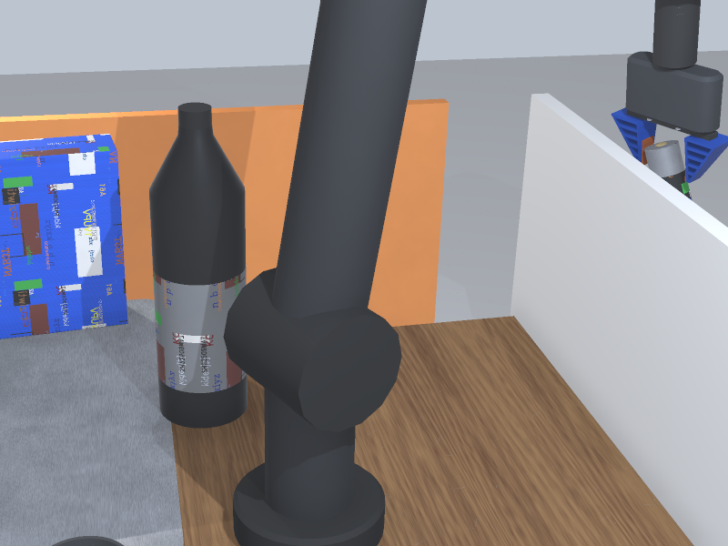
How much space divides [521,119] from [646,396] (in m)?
4.035

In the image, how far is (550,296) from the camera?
1262 millimetres

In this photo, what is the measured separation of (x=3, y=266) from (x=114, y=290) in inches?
4.85

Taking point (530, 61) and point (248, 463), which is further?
point (530, 61)

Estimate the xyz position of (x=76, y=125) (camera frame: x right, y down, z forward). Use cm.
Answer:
(-37.1, -19.1, 150.2)

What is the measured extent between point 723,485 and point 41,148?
0.760 meters

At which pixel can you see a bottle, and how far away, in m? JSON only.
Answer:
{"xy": [197, 275], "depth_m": 1.063}

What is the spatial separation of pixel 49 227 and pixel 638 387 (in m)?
0.634

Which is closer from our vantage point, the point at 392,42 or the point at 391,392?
the point at 392,42

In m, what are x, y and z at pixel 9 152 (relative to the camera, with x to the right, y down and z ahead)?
(-0.372, -0.126, 1.217)

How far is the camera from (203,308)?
3.536 ft

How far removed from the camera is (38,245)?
1.249 m

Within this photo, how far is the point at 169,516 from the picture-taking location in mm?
1006

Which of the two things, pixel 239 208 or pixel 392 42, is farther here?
pixel 239 208

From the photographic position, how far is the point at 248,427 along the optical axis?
1.139m

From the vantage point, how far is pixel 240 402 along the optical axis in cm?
114.9

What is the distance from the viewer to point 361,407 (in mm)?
907

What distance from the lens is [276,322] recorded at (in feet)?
2.916
